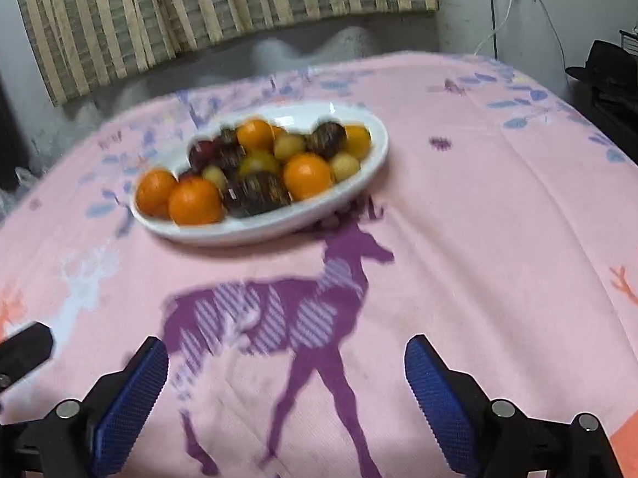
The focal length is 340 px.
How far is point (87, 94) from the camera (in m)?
1.090
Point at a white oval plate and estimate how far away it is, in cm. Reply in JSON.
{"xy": [302, 117], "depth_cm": 38.8}
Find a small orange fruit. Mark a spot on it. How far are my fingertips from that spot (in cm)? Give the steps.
Where the fingertips would meet: at (290, 342), depth ~ 12.9 cm
Small orange fruit: at (308, 176), depth ~ 25.3 cm
Forward = object depth - fingertip depth = 25.3 - 12.9 = 12.4 cm
Right of the fingertips ~ 1.4 cm
Down from the fingertips ~ -9.2 cm
Distance = sqrt(forward**2 + right**2 + down**2) = sqrt(12.4**2 + 1.4**2 + (-9.2)**2) = 15.5 cm
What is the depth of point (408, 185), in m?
0.272
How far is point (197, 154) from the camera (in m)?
0.342
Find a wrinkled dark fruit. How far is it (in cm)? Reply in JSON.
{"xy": [329, 137], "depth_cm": 26.4}
